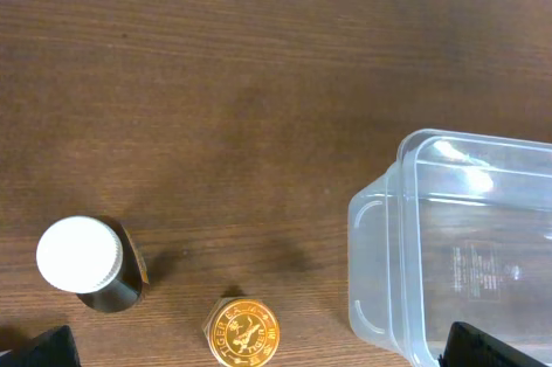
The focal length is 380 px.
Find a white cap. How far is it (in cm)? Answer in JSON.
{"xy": [80, 249], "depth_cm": 14.8}
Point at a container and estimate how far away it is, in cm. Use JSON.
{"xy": [492, 222], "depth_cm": 32.0}
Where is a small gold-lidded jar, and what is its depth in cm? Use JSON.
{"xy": [241, 326], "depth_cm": 21.1}
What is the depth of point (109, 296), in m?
0.176
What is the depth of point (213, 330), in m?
0.210
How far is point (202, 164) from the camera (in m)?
0.282
